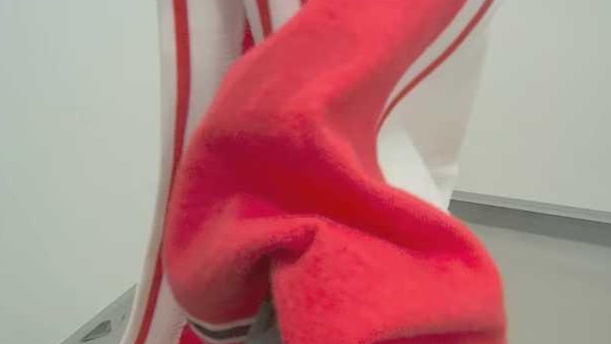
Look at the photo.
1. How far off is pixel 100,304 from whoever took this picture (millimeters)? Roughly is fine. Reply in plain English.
Around 772 millimeters.
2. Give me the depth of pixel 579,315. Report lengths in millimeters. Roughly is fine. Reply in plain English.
684 millimeters.
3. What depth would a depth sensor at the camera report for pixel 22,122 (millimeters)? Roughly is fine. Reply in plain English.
Maybe 649 millimeters.
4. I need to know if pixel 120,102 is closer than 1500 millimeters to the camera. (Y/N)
Y
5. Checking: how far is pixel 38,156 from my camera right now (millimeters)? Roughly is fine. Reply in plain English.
671 millimeters.
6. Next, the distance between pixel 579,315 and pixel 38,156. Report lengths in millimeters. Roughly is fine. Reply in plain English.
I'd say 790 millimeters.
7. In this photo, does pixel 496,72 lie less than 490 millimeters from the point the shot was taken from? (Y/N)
N
